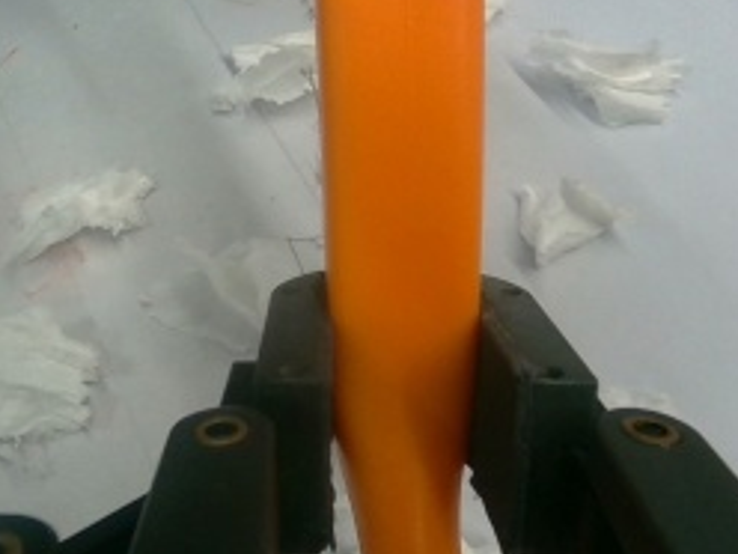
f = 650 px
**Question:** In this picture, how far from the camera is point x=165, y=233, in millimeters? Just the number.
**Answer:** 235

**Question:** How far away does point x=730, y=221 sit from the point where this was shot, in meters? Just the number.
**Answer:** 0.245

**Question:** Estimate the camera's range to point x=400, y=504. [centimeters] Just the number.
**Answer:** 9.4

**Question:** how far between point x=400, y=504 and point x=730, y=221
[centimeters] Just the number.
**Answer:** 20.6

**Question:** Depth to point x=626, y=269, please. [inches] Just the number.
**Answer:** 9.2

